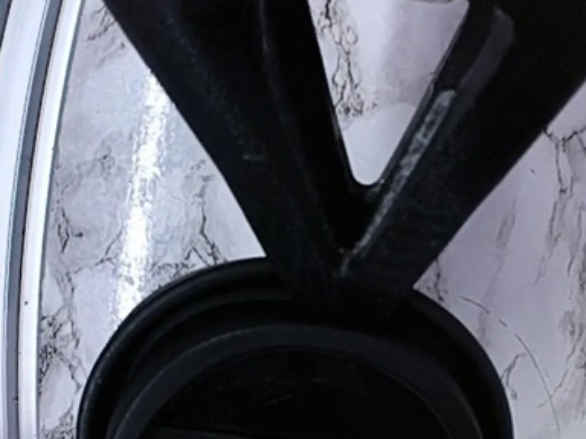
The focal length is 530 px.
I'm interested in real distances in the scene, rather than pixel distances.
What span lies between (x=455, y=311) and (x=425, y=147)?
0.144 m

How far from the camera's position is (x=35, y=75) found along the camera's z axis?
0.651 ft

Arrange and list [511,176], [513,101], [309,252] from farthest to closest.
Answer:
[511,176]
[309,252]
[513,101]

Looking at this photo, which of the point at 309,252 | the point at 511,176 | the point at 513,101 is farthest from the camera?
the point at 511,176

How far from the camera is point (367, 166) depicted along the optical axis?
19.1cm

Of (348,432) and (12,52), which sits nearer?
(348,432)

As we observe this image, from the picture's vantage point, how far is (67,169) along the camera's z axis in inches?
7.79

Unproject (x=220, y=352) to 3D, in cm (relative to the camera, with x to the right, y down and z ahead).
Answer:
(-1.1, 2.1, 8.0)

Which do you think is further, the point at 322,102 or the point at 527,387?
the point at 527,387

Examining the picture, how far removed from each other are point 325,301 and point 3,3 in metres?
0.209

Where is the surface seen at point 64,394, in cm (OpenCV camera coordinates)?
(-9.7, 7.4, 20.1)

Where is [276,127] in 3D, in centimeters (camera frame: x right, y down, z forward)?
(-0.2, -1.2, 6.8)

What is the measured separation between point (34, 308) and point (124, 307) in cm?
4.3

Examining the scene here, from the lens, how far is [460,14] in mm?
188

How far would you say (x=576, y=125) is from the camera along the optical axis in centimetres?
18.7

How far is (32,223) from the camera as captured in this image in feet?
0.657

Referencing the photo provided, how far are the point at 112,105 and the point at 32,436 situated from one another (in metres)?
0.150

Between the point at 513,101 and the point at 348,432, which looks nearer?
the point at 513,101

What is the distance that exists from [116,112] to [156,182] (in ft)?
0.107

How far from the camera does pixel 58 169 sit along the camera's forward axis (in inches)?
7.80

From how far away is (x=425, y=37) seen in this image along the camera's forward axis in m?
0.189

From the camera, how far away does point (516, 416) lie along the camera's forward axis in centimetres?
19.2
